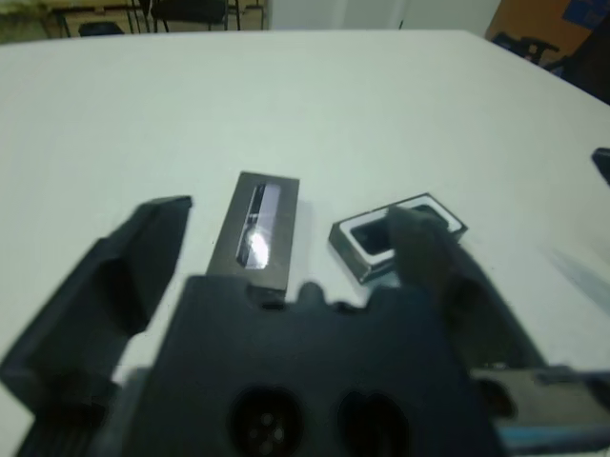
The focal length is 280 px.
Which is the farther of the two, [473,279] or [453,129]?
[453,129]

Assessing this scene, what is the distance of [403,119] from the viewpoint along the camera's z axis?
413 millimetres

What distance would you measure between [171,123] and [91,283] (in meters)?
0.330

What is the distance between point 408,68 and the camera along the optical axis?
1.797 feet

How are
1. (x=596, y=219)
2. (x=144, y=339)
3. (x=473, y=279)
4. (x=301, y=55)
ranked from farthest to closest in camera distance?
(x=301, y=55)
(x=596, y=219)
(x=144, y=339)
(x=473, y=279)

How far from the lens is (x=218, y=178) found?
0.947 feet

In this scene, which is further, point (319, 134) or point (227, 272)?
point (319, 134)

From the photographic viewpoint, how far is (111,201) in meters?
0.255

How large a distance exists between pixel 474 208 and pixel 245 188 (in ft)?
0.799

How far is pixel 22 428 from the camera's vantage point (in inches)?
5.70

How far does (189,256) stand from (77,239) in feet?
0.300

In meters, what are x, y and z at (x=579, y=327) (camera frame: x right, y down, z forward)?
(0.234, 0.080, 0.220)

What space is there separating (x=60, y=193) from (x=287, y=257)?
0.221m

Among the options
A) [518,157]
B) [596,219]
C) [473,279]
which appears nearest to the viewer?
[473,279]

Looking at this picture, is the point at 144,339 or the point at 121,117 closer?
the point at 144,339

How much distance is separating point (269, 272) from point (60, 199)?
0.685 feet

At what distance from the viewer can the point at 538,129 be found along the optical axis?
441 millimetres

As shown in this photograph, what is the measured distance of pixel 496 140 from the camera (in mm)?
403

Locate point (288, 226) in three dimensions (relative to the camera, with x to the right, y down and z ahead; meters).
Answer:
(-0.002, -0.003, 0.222)

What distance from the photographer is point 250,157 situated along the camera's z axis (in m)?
0.318

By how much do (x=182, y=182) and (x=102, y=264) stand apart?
22.7 centimetres

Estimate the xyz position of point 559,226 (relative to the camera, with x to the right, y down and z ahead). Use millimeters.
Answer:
(291, -5, 298)

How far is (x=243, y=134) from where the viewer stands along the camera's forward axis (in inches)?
13.58
